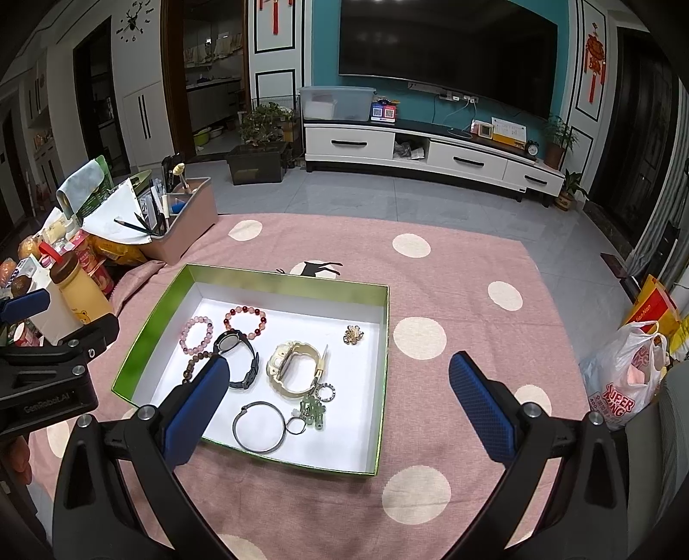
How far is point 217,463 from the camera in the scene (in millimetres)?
210

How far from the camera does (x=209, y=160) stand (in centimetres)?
218.8

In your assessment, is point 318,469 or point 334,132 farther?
point 334,132

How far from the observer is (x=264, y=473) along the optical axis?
210mm

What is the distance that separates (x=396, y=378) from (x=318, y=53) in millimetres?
2086

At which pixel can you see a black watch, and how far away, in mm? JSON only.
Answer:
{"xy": [239, 358], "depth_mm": 307}

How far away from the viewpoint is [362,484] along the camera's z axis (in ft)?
0.676

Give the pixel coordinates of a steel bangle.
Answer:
(259,427)

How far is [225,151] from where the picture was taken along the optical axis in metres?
2.347

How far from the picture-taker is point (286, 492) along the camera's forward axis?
197 mm

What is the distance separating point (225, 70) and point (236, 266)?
4.059 m

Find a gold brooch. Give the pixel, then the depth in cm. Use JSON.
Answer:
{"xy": [353, 334], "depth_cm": 33.1}

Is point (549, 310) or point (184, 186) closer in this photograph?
point (549, 310)

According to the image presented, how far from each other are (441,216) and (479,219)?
265 millimetres

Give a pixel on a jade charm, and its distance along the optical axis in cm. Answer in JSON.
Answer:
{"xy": [315, 412], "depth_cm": 25.3}

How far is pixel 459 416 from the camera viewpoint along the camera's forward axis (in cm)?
25.6

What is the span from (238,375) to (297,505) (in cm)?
16.8

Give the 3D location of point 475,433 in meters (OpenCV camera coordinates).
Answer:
(0.154, 0.176, 0.238)

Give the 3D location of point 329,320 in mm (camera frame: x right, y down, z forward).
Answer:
(-16, 55, 353)

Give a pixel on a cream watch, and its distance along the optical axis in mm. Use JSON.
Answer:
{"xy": [295, 368], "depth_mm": 301}

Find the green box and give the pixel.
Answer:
(383, 336)

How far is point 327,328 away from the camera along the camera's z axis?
1.129 feet

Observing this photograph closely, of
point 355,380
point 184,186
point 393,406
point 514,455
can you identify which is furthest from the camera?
point 184,186
